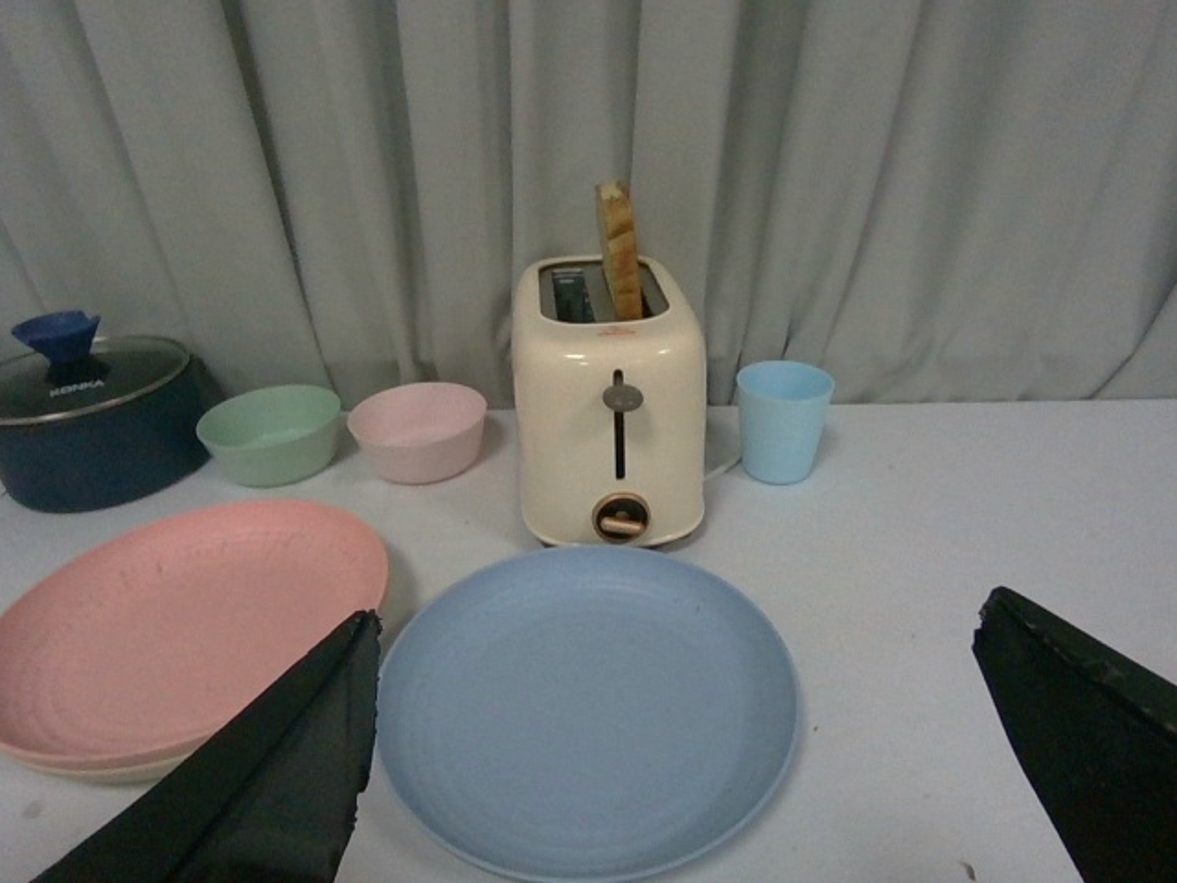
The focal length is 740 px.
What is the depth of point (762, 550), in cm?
53.0
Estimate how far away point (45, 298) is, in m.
0.662
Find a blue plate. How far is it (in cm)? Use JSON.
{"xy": [585, 707], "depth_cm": 40.6}
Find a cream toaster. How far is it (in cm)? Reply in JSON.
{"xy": [611, 390], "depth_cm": 44.5}
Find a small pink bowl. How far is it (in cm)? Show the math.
Location: (427, 422)
Edges: (352, 433), (482, 433)
Span in pixels = 482 - 352 = 130 px
True span: about 11.3 cm
Depth = focal length * true span / span in pixels = 740 * 11.3 / 130 = 64.3 cm
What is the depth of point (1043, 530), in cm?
54.1
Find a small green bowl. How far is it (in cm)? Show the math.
Location: (287, 446)
Edges: (211, 452), (339, 419)
Span in pixels = sqrt((339 - 211)^2 + (452 - 419)^2) = 132 px
True span: about 10.4 cm
Depth = focal length * true span / span in pixels = 740 * 10.4 / 132 = 58.3 cm
